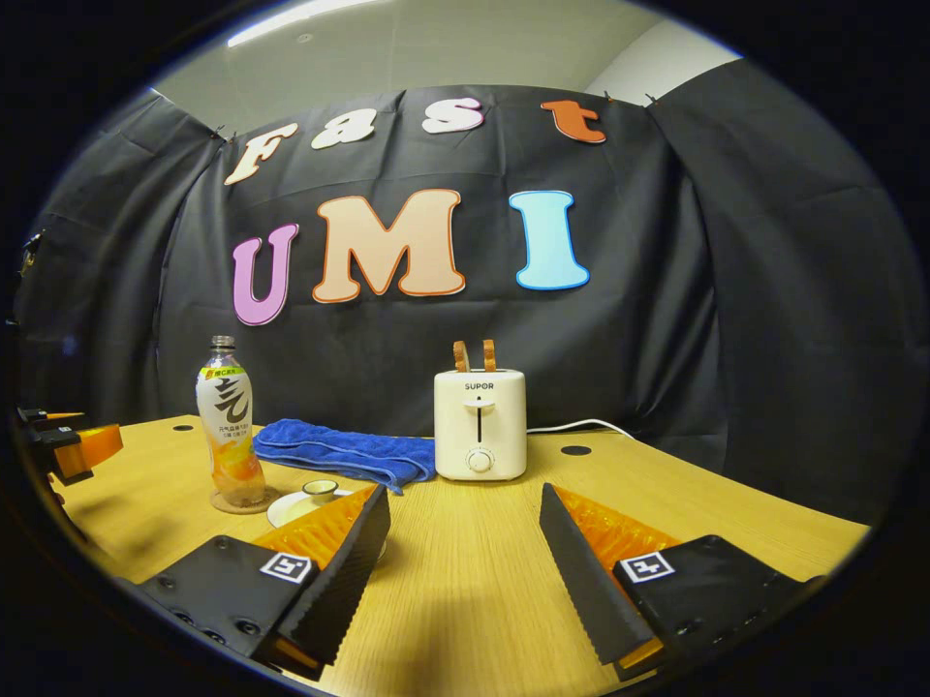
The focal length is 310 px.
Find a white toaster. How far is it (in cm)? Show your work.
Location: (480, 395)
Endpoints: (434, 424), (525, 424)
Size in pixels = 525 - 434 = 91 px
Real size ≈ 13.0 cm
Distance from the camera = focal length * real size / size in pixels = 310 * 13.0 / 91 = 44.3 cm
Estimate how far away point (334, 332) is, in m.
0.798
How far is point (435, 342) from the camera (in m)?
0.795
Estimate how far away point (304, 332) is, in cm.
79.9
